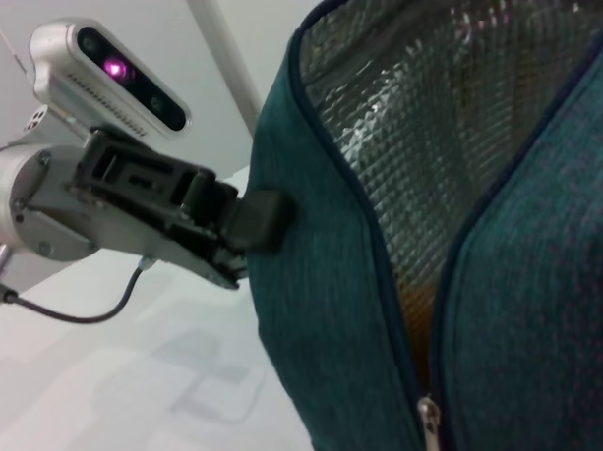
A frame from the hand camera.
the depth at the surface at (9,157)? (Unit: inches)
9.5 in
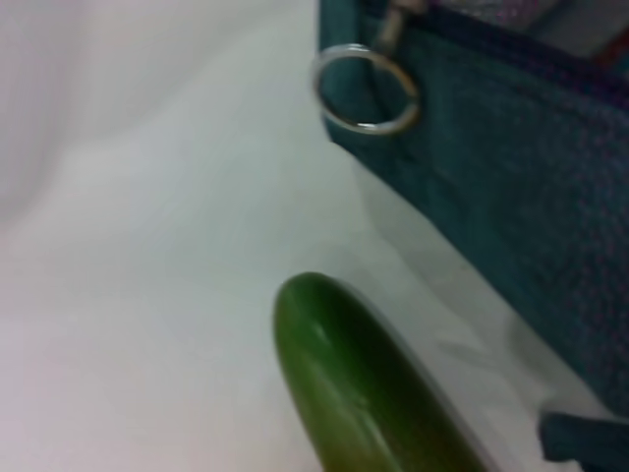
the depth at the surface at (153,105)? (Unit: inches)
11.8 in
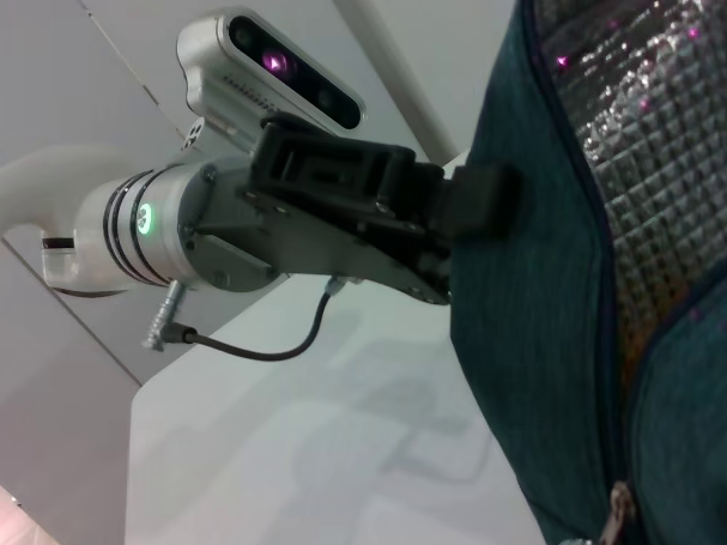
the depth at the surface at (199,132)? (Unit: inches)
11.6 in
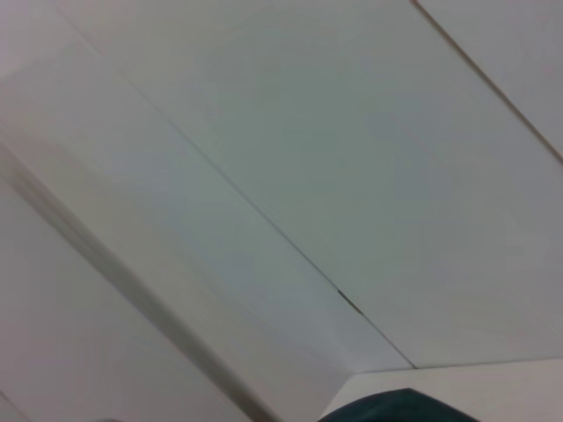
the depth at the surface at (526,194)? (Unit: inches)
15.5 in
